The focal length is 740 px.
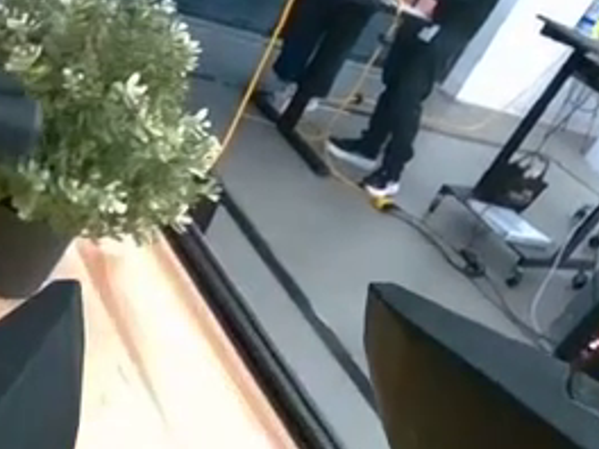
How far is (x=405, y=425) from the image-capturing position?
97 millimetres

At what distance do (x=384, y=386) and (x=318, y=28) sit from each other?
3.366 m

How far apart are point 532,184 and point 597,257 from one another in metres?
0.468

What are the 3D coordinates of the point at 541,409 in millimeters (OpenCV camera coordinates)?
(22, 17, 73)

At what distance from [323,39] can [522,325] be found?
145.1cm

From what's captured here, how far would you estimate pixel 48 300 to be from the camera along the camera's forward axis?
9.5cm

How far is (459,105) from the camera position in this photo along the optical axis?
4.672m

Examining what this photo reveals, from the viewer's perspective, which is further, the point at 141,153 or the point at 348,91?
the point at 348,91

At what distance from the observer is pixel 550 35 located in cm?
326.1

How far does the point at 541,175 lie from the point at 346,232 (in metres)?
1.158

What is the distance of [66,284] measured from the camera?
10.3 cm

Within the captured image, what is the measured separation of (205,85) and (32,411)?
3555 mm

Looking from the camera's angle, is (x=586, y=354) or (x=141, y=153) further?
(x=586, y=354)

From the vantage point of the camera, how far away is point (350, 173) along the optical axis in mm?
3419

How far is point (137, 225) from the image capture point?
0.417 meters

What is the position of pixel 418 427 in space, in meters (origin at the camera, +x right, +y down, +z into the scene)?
(0.014, 0.024, 0.094)

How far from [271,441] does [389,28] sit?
9.613ft

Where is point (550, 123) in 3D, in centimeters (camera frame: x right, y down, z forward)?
(113.0, -47.2, 363.0)

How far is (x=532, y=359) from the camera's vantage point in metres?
0.085

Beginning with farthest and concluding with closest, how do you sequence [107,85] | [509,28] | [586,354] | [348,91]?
[509,28] → [348,91] → [586,354] → [107,85]

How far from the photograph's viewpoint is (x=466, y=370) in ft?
0.271

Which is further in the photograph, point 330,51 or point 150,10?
point 330,51

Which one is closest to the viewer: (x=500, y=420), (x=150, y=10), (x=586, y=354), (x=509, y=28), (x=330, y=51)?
(x=500, y=420)
